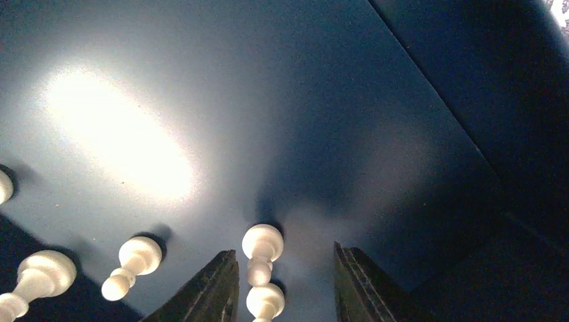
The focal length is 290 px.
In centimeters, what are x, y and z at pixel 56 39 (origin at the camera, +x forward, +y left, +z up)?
(9.3, 7.5, 4.1)

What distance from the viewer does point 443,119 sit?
100 mm

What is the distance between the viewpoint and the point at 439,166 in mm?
106

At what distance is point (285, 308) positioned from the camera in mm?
127

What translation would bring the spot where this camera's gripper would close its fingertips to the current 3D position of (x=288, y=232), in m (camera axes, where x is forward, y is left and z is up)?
(0.020, 0.001, 0.006)

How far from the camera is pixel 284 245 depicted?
11.7 centimetres

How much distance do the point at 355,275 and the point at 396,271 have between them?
5.5cm

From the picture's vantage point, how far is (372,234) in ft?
0.378

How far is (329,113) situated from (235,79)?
3.4 centimetres

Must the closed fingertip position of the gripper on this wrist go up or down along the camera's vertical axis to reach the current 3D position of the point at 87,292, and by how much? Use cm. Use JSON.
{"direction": "down", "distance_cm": 2.3}

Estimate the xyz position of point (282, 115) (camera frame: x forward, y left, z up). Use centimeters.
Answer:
(10.0, 0.1, 1.7)

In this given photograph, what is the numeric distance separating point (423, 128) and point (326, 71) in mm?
40

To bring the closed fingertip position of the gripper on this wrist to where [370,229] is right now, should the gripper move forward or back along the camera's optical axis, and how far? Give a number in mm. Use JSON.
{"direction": "forward", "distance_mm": 19}

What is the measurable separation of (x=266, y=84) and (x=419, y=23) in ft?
0.171

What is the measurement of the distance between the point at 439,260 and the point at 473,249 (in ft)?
0.046

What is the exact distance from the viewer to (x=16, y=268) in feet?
0.398

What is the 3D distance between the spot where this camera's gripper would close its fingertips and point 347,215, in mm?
31

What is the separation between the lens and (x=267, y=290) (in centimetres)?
11.9

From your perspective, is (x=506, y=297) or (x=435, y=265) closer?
(x=506, y=297)

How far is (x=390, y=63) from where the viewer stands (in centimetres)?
9.5

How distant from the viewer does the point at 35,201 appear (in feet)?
0.366

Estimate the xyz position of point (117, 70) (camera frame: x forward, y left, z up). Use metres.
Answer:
(0.096, 0.057, 0.031)

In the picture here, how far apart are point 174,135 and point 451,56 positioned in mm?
98

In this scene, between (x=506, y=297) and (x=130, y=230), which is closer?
(x=506, y=297)
